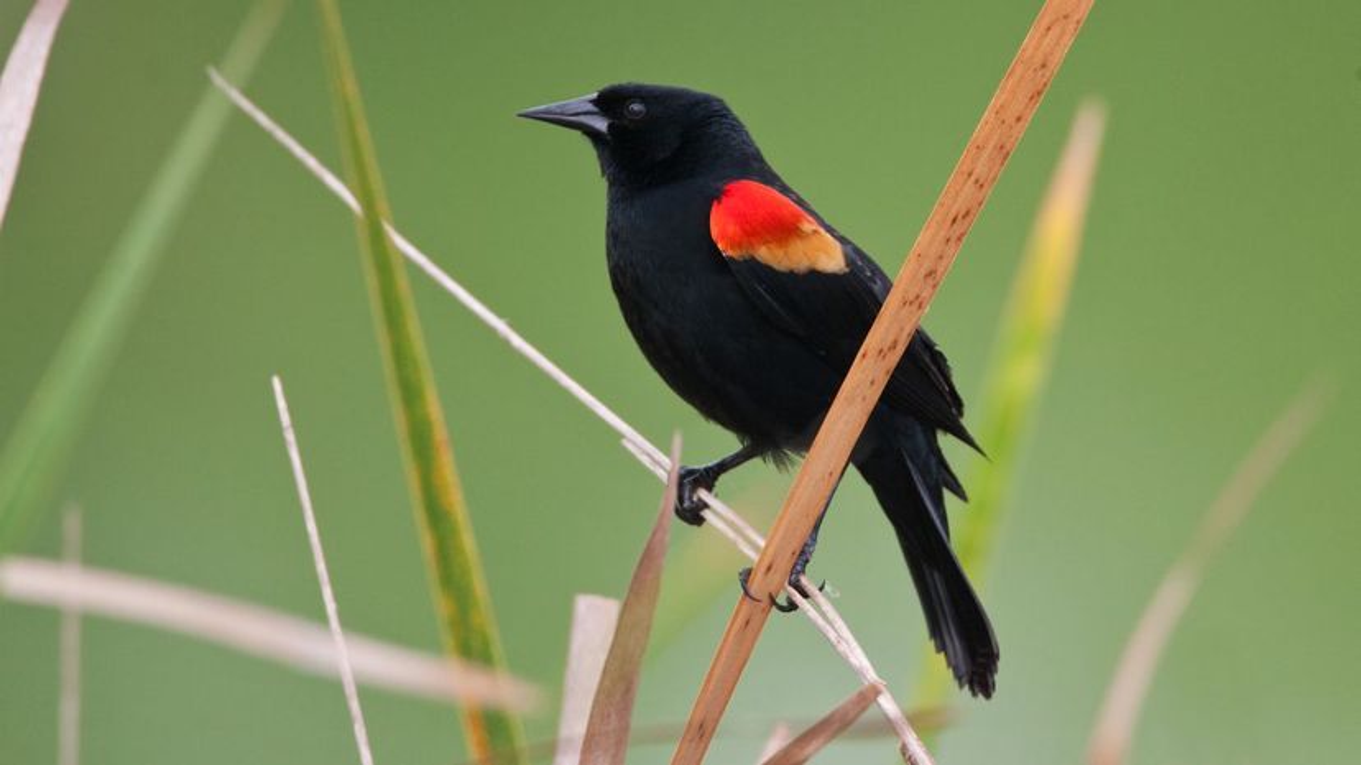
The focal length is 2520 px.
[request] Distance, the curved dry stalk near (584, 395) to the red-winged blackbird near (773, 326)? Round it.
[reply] Between the curved dry stalk near (584, 395) and the red-winged blackbird near (773, 326), the distance is 16 cm.
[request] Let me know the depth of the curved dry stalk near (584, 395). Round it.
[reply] The scene depth at the curved dry stalk near (584, 395) is 66 cm.
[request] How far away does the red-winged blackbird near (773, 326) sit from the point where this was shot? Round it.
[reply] Measured from the camera, the red-winged blackbird near (773, 326) is 81 cm away.
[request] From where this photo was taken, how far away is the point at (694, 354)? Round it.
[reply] From the viewpoint of this photo, the point at (694, 354) is 81 cm away.
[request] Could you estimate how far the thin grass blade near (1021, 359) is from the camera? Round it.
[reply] In camera coordinates, the thin grass blade near (1021, 359) has a depth of 67 cm.
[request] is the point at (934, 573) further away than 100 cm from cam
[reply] Nope.
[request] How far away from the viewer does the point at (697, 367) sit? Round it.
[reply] The camera's distance to the point at (697, 367) comes out to 81 cm.
